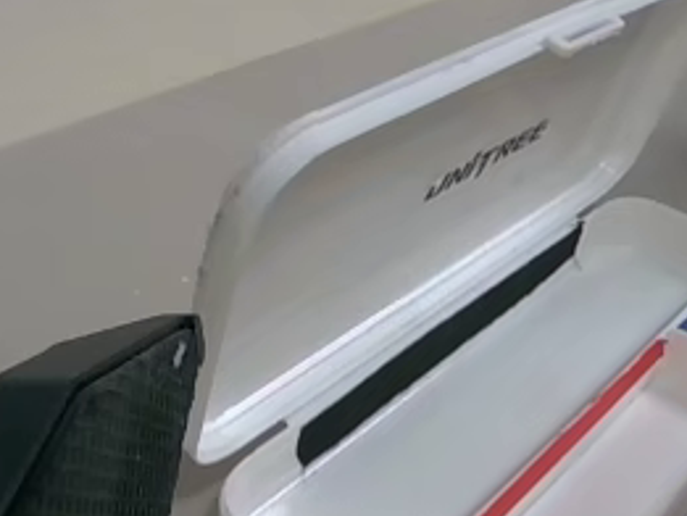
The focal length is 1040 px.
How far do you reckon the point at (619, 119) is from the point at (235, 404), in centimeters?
Around 15.4 cm.
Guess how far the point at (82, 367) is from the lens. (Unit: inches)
Looks like 3.3 in.
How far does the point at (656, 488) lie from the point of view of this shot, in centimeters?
The camera is 23.9 cm from the point at (656, 488).
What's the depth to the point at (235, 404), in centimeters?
21.1 cm from the camera.
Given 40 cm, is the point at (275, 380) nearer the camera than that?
yes
